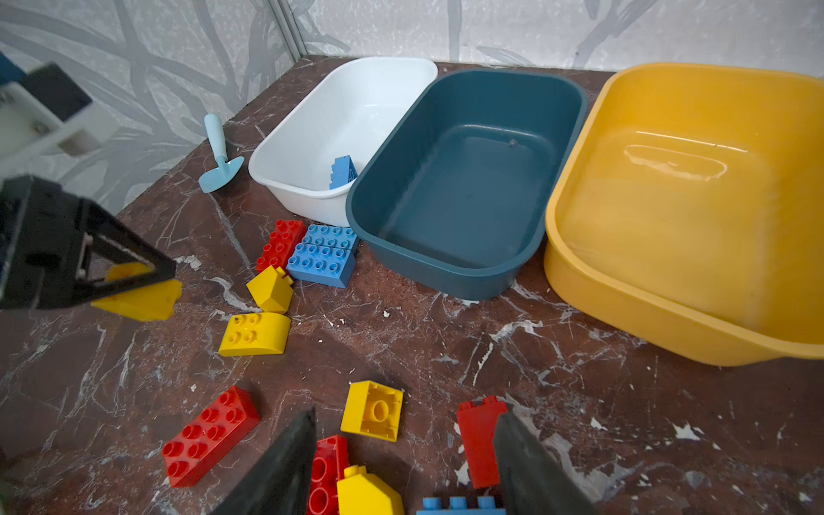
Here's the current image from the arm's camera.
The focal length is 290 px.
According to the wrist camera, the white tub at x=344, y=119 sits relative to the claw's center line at 6.7 cm up.
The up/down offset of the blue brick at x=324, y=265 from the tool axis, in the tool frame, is 4.7 cm down.
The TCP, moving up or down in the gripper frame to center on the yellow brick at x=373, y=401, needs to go 9.2 cm down.
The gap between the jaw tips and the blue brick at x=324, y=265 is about 21.1 cm.
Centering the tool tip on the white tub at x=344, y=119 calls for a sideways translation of 8.1 cm left.
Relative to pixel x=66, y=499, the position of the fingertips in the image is higher.
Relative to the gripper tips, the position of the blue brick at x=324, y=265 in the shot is higher.
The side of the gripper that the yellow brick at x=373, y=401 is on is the left.
